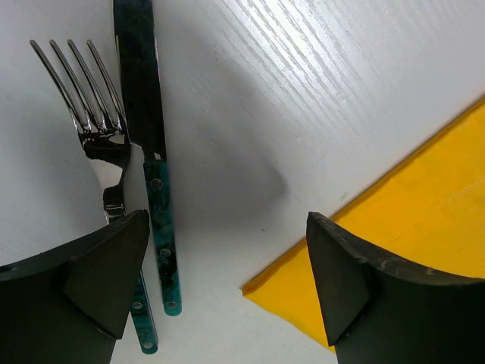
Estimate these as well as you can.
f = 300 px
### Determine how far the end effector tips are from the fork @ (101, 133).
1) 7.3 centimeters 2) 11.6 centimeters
1

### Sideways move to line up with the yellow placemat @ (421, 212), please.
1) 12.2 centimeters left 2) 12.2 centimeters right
2

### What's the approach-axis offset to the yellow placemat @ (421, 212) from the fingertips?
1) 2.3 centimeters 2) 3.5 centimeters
1

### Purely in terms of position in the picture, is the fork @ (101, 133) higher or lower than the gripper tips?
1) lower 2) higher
2

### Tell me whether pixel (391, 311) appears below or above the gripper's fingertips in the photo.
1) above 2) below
2

